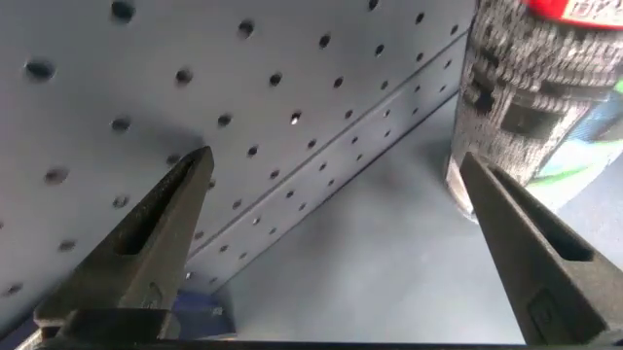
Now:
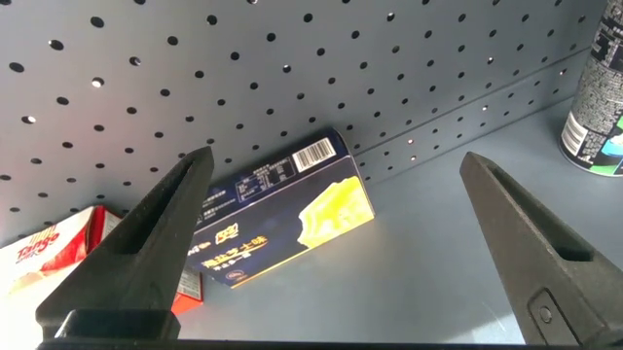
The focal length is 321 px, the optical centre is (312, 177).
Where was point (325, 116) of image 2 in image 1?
[39, 274]
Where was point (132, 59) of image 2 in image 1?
out of view
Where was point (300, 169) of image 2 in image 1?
out of view
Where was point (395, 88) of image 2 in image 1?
hidden
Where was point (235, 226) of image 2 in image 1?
out of view
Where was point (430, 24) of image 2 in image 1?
[173, 60]
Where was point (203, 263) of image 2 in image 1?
out of view
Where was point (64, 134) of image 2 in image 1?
out of view
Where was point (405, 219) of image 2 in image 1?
[281, 332]
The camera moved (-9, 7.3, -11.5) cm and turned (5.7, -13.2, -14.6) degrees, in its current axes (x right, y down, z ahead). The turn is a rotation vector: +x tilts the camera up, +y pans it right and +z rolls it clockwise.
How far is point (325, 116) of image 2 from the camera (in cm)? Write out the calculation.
In image 1: (39, 274)
Lens distortion: small
Corrected for the turn = (39, 274) rotated by (-5.7, 13.2, 14.6) degrees = (126, 237)
Parallax in x = 126 - 325 = -199 px
Pixels from centre = 126 - 312 = -186 px
Depth = (focal length * move right - pixels from centre * move ahead) / parallax = (321 * (-9) - (-186) * (-11.5)) / (-199) = (-2889 - 2139) / (-199) = -5028 / (-199) = 25.3 cm
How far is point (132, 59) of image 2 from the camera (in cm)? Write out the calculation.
In image 1: out of view, so can't triangulate
Estimated depth ~ 17.7 cm
